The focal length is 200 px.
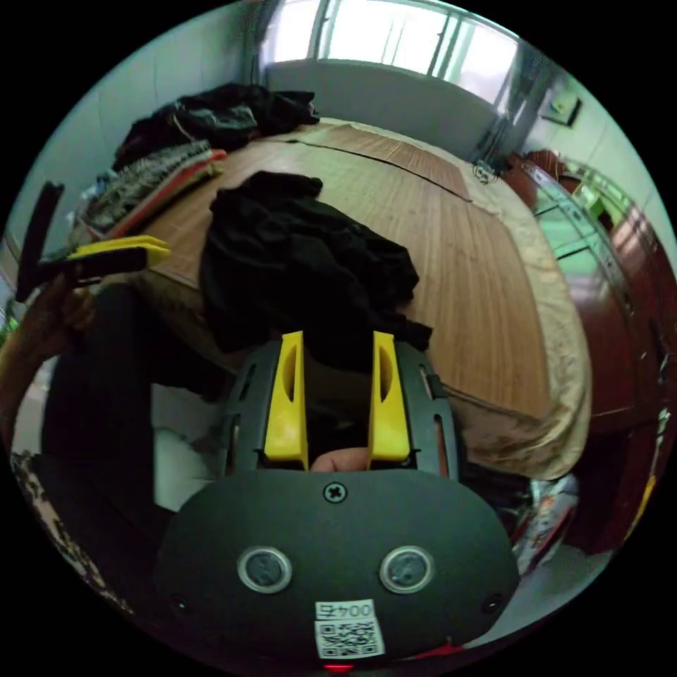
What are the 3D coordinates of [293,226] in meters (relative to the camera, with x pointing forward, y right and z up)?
(0.348, -0.093, 0.234)

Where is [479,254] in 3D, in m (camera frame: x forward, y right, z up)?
(0.509, 0.454, 0.288)

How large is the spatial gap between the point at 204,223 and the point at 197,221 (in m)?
0.036

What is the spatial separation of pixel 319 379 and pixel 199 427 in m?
0.846

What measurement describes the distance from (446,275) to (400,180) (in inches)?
20.46

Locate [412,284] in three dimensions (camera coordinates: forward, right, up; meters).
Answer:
(0.361, 0.140, 0.116)

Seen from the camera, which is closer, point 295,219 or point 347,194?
point 295,219

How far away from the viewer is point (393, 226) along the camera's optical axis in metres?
0.468

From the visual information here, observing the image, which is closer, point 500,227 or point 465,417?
point 465,417

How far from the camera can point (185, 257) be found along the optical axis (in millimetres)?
336

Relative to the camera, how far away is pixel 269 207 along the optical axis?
15.15 inches

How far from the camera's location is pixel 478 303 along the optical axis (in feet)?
1.364

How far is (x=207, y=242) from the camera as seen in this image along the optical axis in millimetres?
355

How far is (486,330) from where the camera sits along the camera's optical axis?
388 mm

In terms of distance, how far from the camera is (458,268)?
45.3 cm

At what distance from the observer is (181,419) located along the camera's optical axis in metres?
0.755

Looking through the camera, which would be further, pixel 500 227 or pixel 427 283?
pixel 500 227

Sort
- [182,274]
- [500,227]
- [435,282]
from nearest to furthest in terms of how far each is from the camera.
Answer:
[182,274], [435,282], [500,227]

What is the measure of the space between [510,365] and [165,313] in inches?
33.01

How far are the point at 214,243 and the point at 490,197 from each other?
4.729 ft

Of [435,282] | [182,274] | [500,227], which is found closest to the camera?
[182,274]

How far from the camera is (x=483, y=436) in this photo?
0.356 meters

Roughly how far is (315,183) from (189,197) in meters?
0.429
